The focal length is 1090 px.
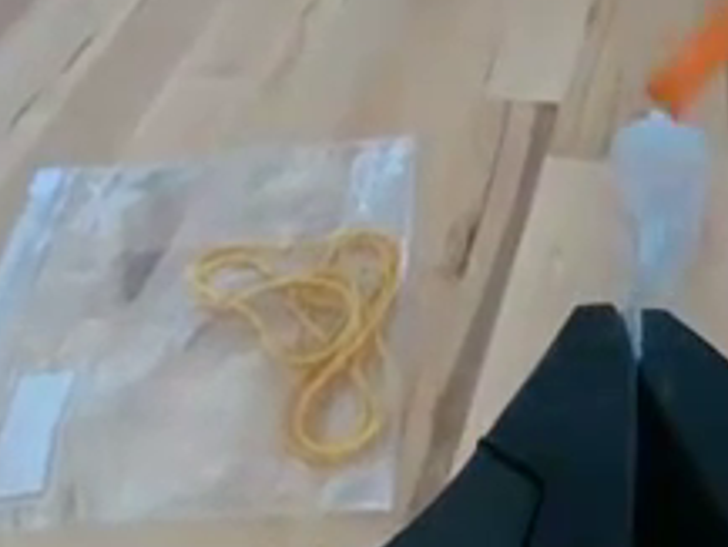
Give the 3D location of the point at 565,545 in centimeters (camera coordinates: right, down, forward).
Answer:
(1.1, 1.5, 6.2)

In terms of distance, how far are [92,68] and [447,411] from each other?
26.0 centimetres

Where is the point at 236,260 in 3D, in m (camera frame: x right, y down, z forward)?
(-0.045, -0.006, 0.412)

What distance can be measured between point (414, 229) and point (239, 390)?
86 millimetres

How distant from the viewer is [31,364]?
1.304ft

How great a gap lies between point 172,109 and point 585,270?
20.2 cm

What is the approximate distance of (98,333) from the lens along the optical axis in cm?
40.1

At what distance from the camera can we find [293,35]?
19.67 inches

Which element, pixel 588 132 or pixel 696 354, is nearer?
pixel 696 354

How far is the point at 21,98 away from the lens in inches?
19.94

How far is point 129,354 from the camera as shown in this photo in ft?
1.289

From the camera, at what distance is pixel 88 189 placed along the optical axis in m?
0.455

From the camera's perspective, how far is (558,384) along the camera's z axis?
0.282 ft

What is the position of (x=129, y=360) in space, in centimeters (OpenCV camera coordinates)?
(-7.8, 2.9, 39.1)

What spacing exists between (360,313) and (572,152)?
106 mm

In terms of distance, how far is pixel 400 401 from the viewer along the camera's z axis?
0.357 meters

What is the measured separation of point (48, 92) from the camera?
1.662ft

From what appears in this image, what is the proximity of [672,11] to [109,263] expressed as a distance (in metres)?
0.256

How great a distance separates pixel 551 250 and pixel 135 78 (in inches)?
8.62
